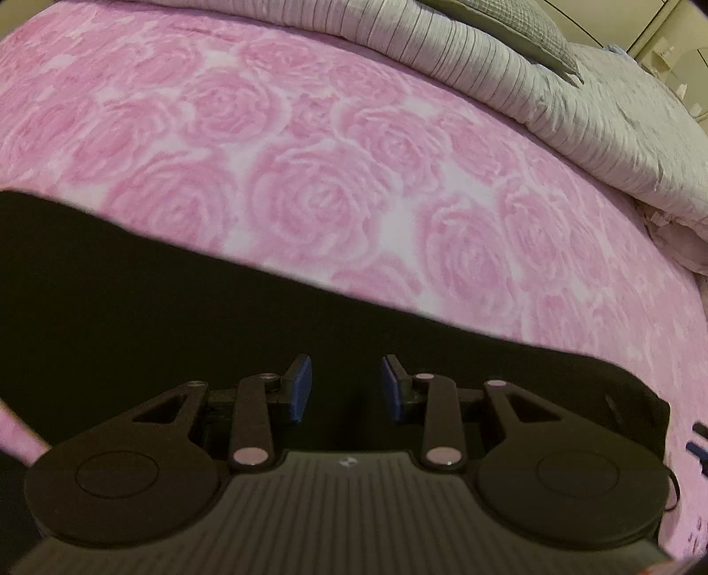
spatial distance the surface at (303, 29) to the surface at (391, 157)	0.286 m
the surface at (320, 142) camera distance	0.300 m
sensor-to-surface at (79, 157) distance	0.214 m
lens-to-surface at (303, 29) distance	0.387 m
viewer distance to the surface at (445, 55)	0.379 m
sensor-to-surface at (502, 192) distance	0.358 m
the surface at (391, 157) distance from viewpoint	0.320 m
